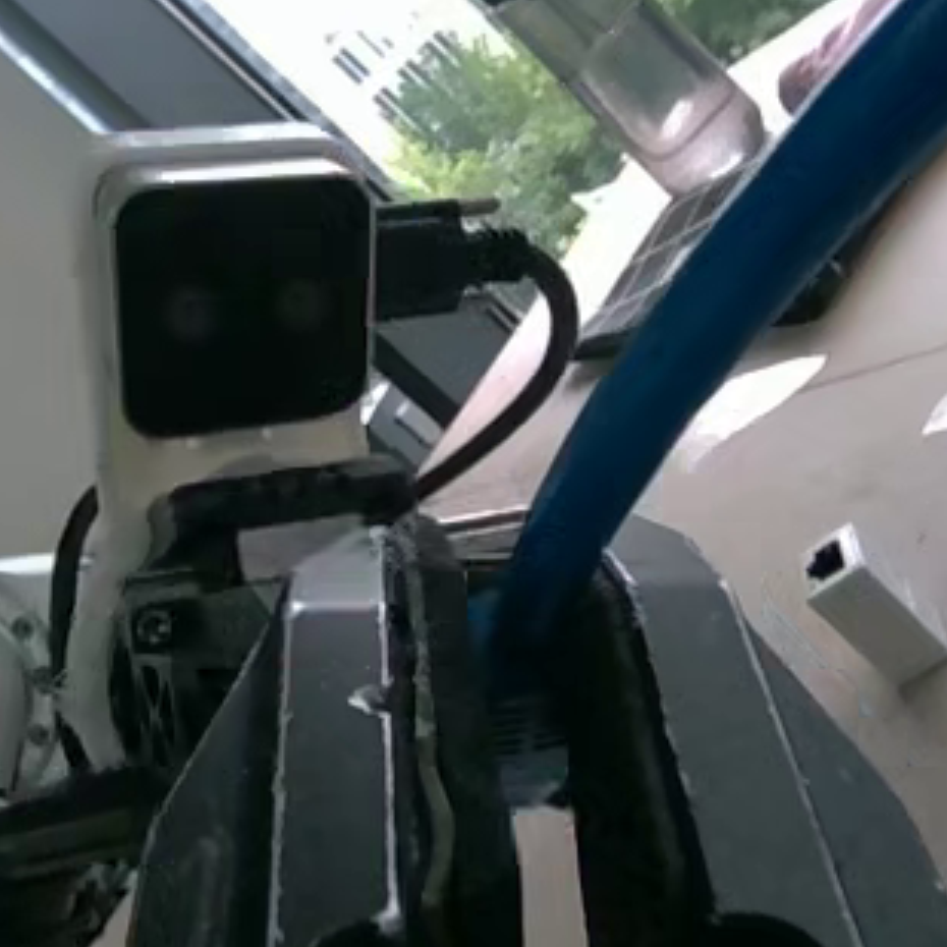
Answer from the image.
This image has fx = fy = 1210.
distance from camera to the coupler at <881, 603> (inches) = 11.8
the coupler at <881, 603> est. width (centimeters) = 2.1
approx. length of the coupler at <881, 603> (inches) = 1.7
